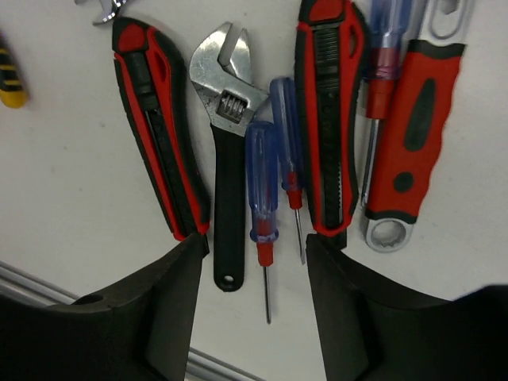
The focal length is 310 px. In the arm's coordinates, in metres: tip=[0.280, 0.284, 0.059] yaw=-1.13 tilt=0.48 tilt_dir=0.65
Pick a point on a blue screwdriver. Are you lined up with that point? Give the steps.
Blue screwdriver: pixel (262, 190)
Where the gripper would land: (264, 193)
Error right in the image: about -0.001 m
Error up in the image: about 0.002 m
Image right, in the arm's axes = (cos(yaw), sin(yaw)) = (cos(-1.13), sin(-1.13)) = (0.427, -0.904)
Image up, in the arm's axes = (-sin(yaw), cos(yaw)) = (0.904, 0.427)
Move = error right * image right + error up * image up = -0.001 * (0.427, -0.904) + 0.002 * (0.904, 0.427) = (0.001, 0.002) m
New position = tip + move = (0.280, 0.284) + (0.001, 0.002) = (0.281, 0.286) m
Distance to move = sqrt(0.001^2 + 0.002^2) = 0.002 m
Lined up (within 0.02 m)? 0.002 < 0.02, so yes
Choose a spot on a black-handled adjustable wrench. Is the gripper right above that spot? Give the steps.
Black-handled adjustable wrench: pixel (228, 198)
Where the gripper would land: (264, 193)
Error right in the image: about -0.024 m
Error up in the image: about -0.005 m
Image right, in the arm's axes = (cos(yaw), sin(yaw)) = (cos(-1.13), sin(-1.13)) = (0.427, -0.904)
Image up, in the arm's axes = (-sin(yaw), cos(yaw)) = (0.904, 0.427)
Move = error right * image right + error up * image up = -0.024 * (0.427, -0.904) + (-0.005) * (0.904, 0.427) = (-0.015, 0.020) m
New position = tip + move = (0.280, 0.284) + (-0.015, 0.020) = (0.265, 0.304) m
Distance to move = sqrt((-0.015)^2 + 0.020^2) = 0.025 m
Lined up (within 0.02 m)? 0.025 >= 0.02, so no
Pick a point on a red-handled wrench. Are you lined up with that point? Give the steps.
Red-handled wrench: pixel (408, 135)
Where the gripper would land: (264, 193)
Error right in the image: about 0.084 m
Error up in the image: about 0.041 m
Image right, in the arm's axes = (cos(yaw), sin(yaw)) = (cos(-1.13), sin(-1.13)) = (0.427, -0.904)
Image up, in the arm's axes = (-sin(yaw), cos(yaw)) = (0.904, 0.427)
Move = error right * image right + error up * image up = 0.084 * (0.427, -0.904) + 0.041 * (0.904, 0.427) = (0.073, -0.058) m
New position = tip + move = (0.280, 0.284) + (0.073, -0.058) = (0.353, 0.226) m
Distance to move = sqrt(0.073^2 + (-0.058)^2) = 0.093 m
Lined up (within 0.02 m)? 0.093 >= 0.02, so no
